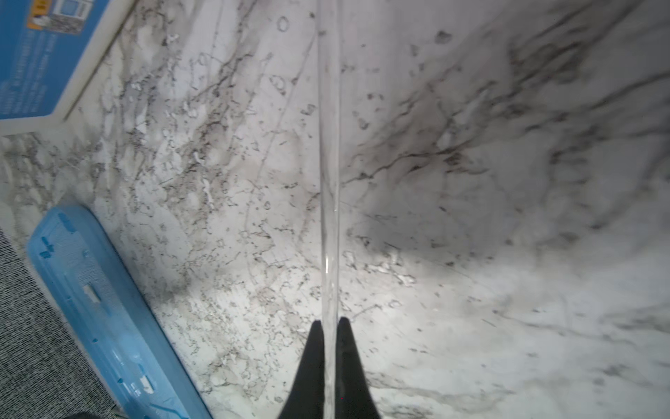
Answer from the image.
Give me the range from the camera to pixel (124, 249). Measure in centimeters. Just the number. 24.0
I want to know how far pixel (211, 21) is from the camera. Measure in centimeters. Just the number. 11.7
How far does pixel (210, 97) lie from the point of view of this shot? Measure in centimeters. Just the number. 13.2
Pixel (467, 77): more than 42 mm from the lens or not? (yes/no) Yes.
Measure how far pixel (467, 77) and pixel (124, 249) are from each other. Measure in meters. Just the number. 0.312
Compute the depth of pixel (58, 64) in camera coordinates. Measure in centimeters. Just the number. 14.3
